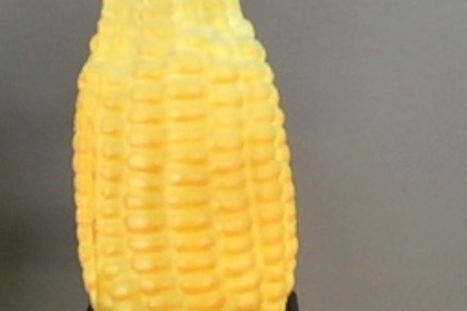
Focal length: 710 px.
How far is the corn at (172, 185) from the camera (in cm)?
13.5
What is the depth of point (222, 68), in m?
0.127
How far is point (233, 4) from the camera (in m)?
0.135
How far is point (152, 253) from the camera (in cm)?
12.3
